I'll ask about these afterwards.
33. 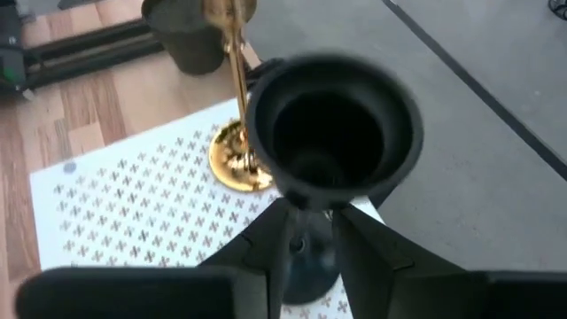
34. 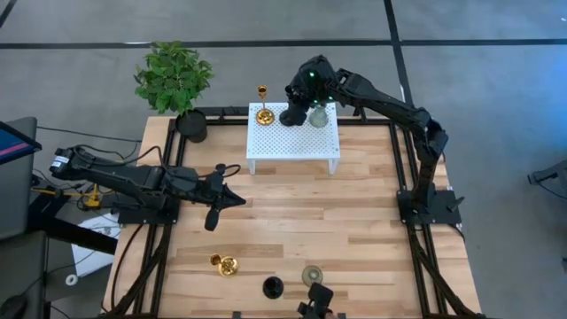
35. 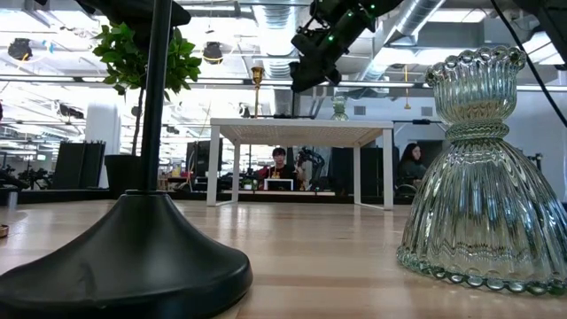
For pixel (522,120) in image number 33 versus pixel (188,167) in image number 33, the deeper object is pixel (522,120) in image number 33.
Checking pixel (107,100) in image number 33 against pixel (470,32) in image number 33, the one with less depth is pixel (107,100) in image number 33.
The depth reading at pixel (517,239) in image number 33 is 1.1 m.
